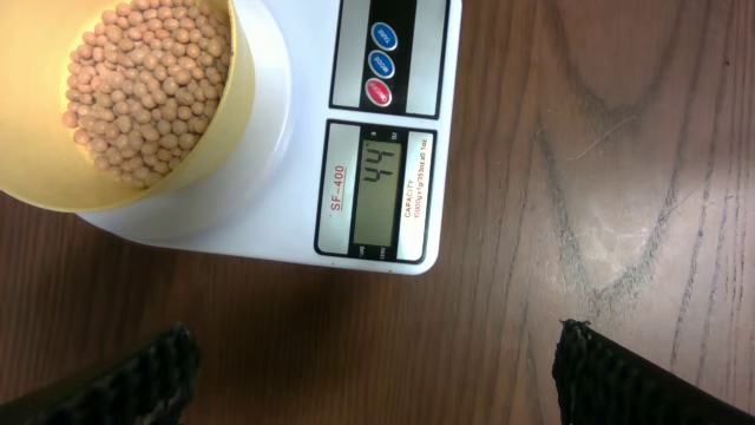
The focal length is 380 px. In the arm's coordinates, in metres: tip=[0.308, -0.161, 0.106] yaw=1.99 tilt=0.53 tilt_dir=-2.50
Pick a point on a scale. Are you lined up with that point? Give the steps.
Scale: at (321, 196)
Going straight down, the gripper lands at: (404, 288)
Gap right in the image ≈ -0.042 m
Gap up in the image ≈ 0.048 m
Image right, in the arm's axes = (cos(yaw), sin(yaw)) = (cos(1.99), sin(1.99)) = (-0.407, 0.913)
Image up, in the arm's axes = (-sin(yaw), cos(yaw)) = (-0.913, -0.407)
Move = gap right × image right + gap up × image up = -0.042 × (-0.407, 0.913) + 0.048 × (-0.913, -0.407) = (-0.027, -0.058) m
Goal = tip + move = (0.308, -0.161) + (-0.027, -0.058) = (0.281, -0.219) m
Length of the move = √((-0.027)² + (-0.058)²) = 0.064 m
Lined up (within 0.02 m)? 0.064 ≥ 0.02, so no
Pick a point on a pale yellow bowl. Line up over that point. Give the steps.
Pale yellow bowl: at (51, 177)
Going straight down, the gripper lands at: (404, 288)
Gap right in the image ≈ -0.142 m
Gap up in the image ≈ 0.050 m
Image right, in the arm's axes = (cos(yaw), sin(yaw)) = (cos(1.99), sin(1.99)) = (-0.407, 0.913)
Image up, in the arm's axes = (-sin(yaw), cos(yaw)) = (-0.913, -0.407)
Move = gap right × image right + gap up × image up = -0.142 × (-0.407, 0.913) + 0.050 × (-0.913, -0.407) = (0.012, -0.150) m
Goal = tip + move = (0.308, -0.161) + (0.012, -0.150) = (0.320, -0.311) m
Length of the move = √(0.012² + (-0.150)²) = 0.150 m
Lined up already (within 0.02 m)? 0.150 ≥ 0.02, so no
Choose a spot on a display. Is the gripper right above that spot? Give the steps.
Display: at (381, 152)
Going straight down, the gripper lands at: (404, 288)
Gap right in the image ≈ -0.012 m
Gap up in the image ≈ 0.071 m
Image right, in the arm's axes = (cos(yaw), sin(yaw)) = (cos(1.99), sin(1.99)) = (-0.407, 0.913)
Image up, in the arm's axes = (-sin(yaw), cos(yaw)) = (-0.913, -0.407)
Move = gap right × image right + gap up × image up = -0.012 × (-0.407, 0.913) + 0.071 × (-0.913, -0.407) = (-0.060, -0.040) m
Goal = tip + move = (0.308, -0.161) + (-0.060, -0.040) = (0.248, -0.201) m
Length of the move = √((-0.060)² + (-0.040)²) = 0.072 m
Lined up (within 0.02 m)? 0.072 ≥ 0.02, so no
